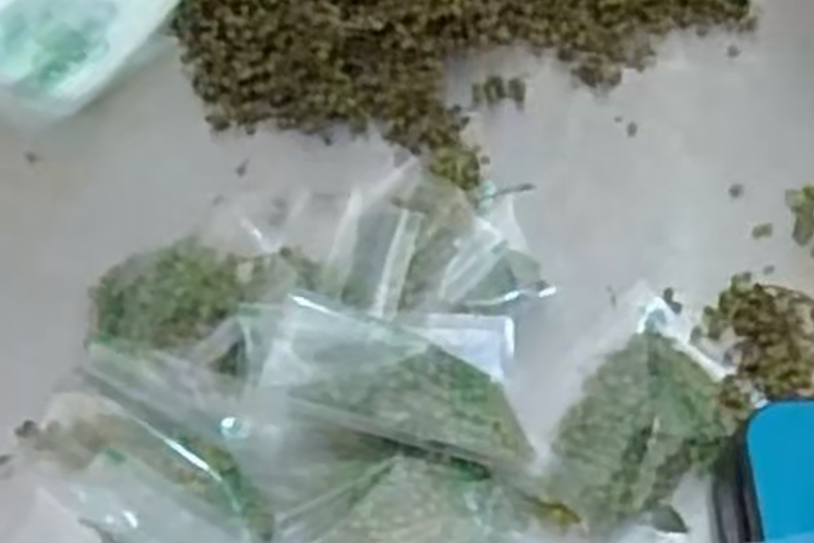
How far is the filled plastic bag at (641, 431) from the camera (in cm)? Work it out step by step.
Edge pixels: (700, 351), (567, 511)
Actual span ≈ 9.9 cm
Span in pixels = sqrt((700 - 567)^2 + (511 - 351)^2) = 208 px
Focal length ≈ 1220 px
Depth = focal length * actual span / span in pixels = 1220 * 9.9 / 208 = 58.1 cm
